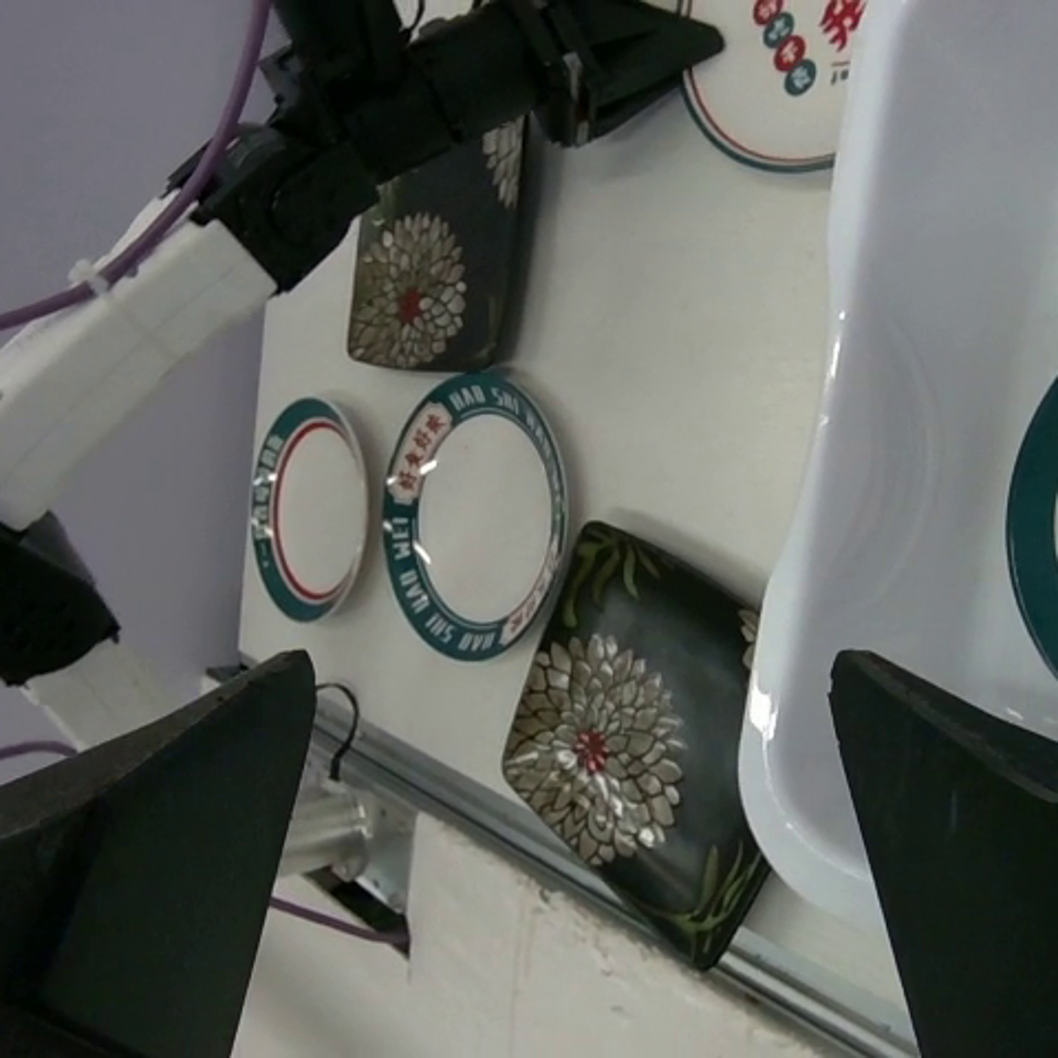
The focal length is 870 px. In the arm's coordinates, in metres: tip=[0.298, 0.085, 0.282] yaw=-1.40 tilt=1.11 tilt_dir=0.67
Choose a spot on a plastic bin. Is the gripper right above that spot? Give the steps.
Plastic bin: at (856, 549)
Where the gripper would land: (1050, 621)
Offset right in the image: about -0.037 m
Offset up in the image: about 0.027 m
Image right, in the arm's axes = (cos(yaw), sin(yaw)) = (cos(-1.40), sin(-1.40)) = (0.170, -0.985)
Image up, in the arm's axes = (-sin(yaw), cos(yaw)) = (0.985, 0.170)
Move = offset right * image right + offset up * image up = -0.037 * (0.170, -0.985) + 0.027 * (0.985, 0.170) = (0.020, 0.041) m
Target = tip + move = (0.298, 0.085) + (0.020, 0.041) = (0.318, 0.126) m
Length of the move = sqrt(0.020^2 + 0.041^2) = 0.046 m
Lined up (within 0.02 m)? 0.046 >= 0.02, so no
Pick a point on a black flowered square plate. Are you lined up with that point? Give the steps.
Black flowered square plate: at (624, 741)
Where the gripper would land: (1050, 621)
Offset right in the image: about -0.240 m
Offset up in the image: about -0.076 m
Image right, in the arm's axes = (cos(yaw), sin(yaw)) = (cos(-1.40), sin(-1.40)) = (0.170, -0.985)
Image up, in the arm's axes = (-sin(yaw), cos(yaw)) = (0.985, 0.170)
Move = offset right * image right + offset up * image up = -0.240 * (0.170, -0.985) + (-0.076) * (0.985, 0.170) = (-0.116, 0.223) m
Target = tip + move = (0.298, 0.085) + (-0.116, 0.223) = (0.182, 0.308) m
Length of the move = sqrt((-0.116)^2 + 0.223^2) = 0.251 m
Lined up (within 0.02 m)? 0.251 >= 0.02, so no
